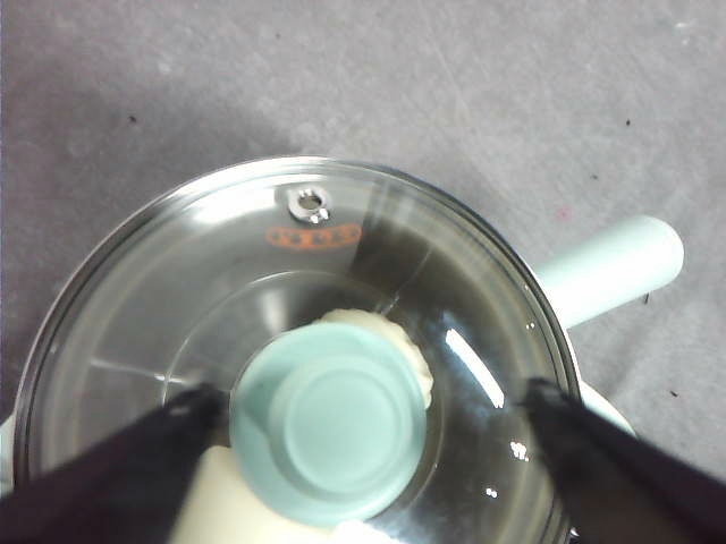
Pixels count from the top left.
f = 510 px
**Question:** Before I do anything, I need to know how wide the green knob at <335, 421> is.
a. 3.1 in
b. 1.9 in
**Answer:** b.

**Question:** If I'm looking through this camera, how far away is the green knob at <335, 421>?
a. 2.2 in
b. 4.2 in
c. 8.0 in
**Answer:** b.

